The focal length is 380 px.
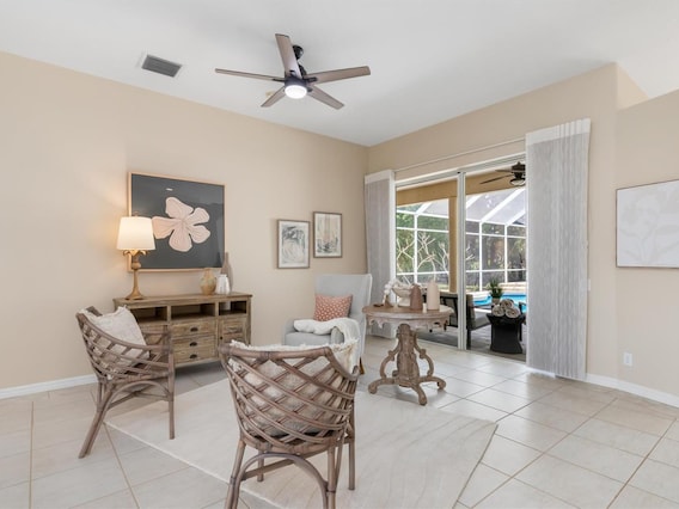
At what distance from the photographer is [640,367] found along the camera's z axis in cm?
334

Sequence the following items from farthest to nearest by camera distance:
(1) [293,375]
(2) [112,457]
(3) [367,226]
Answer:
(3) [367,226], (2) [112,457], (1) [293,375]

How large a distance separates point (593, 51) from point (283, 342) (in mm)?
3902

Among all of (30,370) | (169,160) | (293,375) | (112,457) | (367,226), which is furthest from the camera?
(367,226)

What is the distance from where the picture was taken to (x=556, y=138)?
12.5ft

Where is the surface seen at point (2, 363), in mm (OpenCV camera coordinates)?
(-2996, 973, 3362)

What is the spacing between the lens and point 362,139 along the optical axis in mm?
5841

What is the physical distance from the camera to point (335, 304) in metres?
3.98

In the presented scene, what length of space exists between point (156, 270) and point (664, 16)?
5.05 m

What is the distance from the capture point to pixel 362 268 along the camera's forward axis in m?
6.13

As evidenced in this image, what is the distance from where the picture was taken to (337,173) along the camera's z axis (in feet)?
19.1

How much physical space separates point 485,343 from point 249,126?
14.1 ft

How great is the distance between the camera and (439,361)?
4.47 meters

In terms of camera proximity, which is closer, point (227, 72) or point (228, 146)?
point (227, 72)

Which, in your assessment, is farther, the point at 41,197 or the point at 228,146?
the point at 228,146

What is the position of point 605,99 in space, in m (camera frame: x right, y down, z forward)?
(2.53, -1.47, 3.55)

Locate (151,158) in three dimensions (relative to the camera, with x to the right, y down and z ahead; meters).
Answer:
(-2.07, -1.06, 4.14)

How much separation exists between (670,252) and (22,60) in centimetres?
595

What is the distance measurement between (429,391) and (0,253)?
406cm

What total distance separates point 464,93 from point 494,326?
2855 mm

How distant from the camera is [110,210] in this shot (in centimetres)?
389

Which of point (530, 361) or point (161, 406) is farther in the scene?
point (530, 361)

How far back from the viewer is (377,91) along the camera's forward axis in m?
4.13
